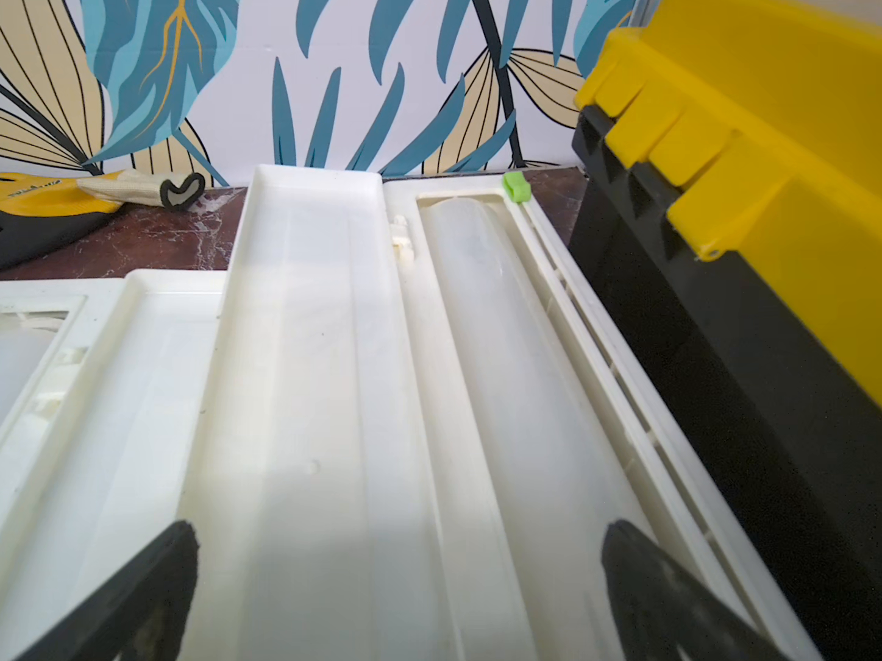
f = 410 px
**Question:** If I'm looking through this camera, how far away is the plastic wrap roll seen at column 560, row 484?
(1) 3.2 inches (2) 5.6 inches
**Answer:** 2

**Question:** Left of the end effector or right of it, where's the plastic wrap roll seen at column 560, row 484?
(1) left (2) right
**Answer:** 2

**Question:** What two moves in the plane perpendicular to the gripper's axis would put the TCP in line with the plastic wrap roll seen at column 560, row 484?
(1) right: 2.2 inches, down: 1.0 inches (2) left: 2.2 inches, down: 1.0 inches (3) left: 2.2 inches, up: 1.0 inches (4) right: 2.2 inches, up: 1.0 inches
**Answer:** 1

